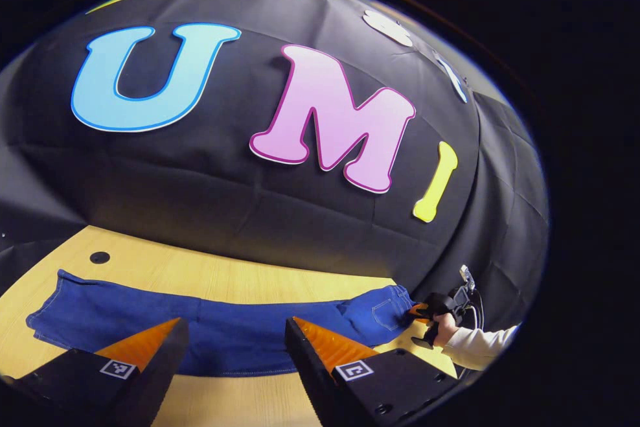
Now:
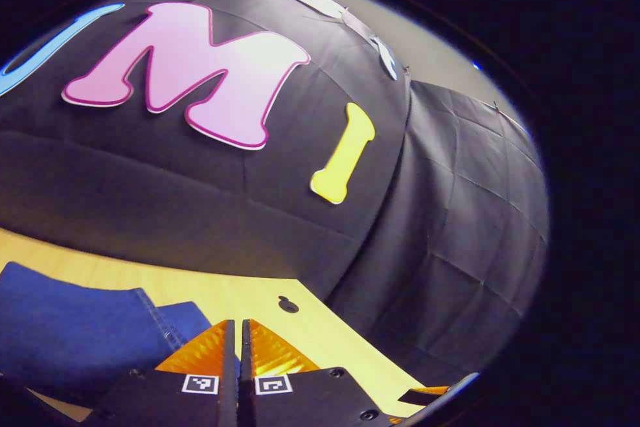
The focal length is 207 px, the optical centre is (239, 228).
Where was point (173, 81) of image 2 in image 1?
[335, 143]
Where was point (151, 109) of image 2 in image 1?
[323, 167]
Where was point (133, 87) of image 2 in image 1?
[308, 148]
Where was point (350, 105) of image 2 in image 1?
[441, 144]
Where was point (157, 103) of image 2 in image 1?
[326, 163]
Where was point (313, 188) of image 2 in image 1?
[414, 213]
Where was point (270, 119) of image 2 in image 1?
[393, 169]
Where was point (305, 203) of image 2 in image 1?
[408, 224]
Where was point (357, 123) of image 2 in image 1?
[446, 158]
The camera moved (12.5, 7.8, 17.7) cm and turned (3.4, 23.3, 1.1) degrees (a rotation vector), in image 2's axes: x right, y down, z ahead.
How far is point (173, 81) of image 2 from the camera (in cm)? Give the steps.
In image 1: (335, 143)
Lens distortion: too large to triangulate
Depth ≈ 21.9 cm
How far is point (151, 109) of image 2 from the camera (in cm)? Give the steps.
In image 1: (323, 167)
Lens distortion: too large to triangulate
Depth ≈ 23.2 cm
